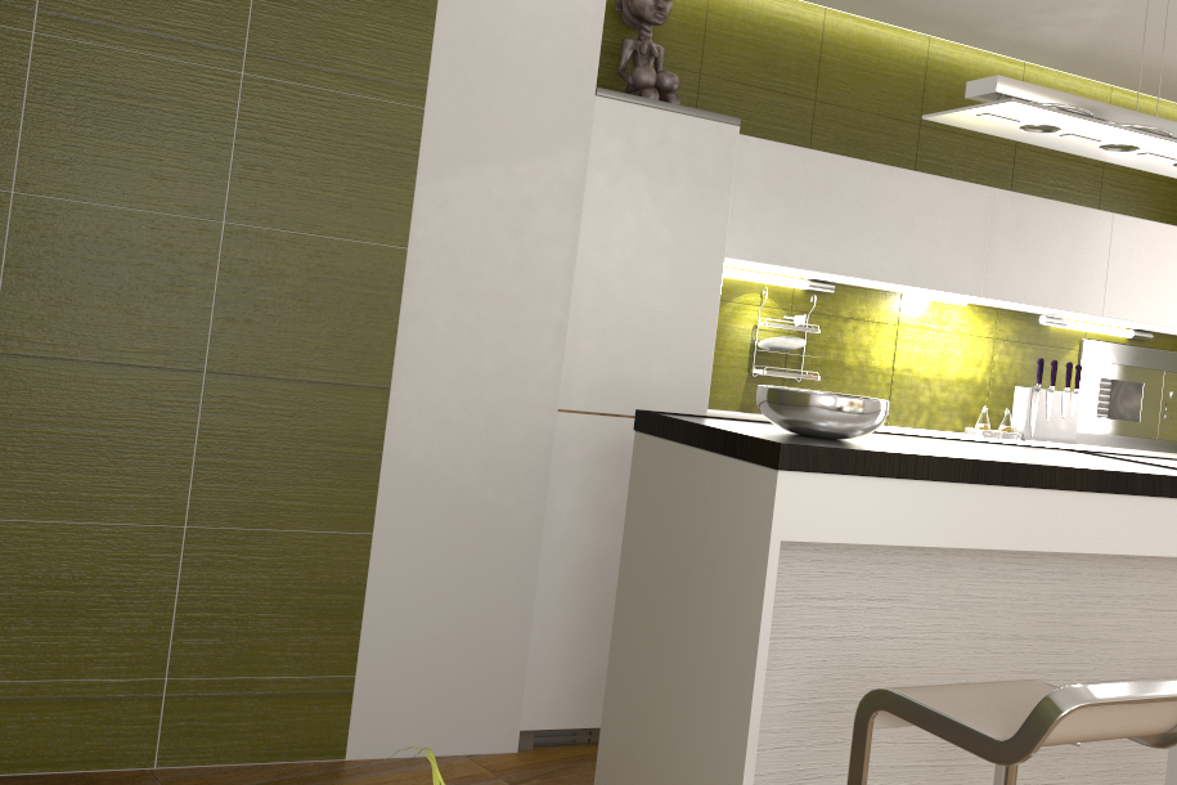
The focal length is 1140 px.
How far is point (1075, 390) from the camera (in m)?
4.865
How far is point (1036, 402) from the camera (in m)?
4.774
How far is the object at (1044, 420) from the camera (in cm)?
486.0
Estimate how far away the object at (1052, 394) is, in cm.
481.5
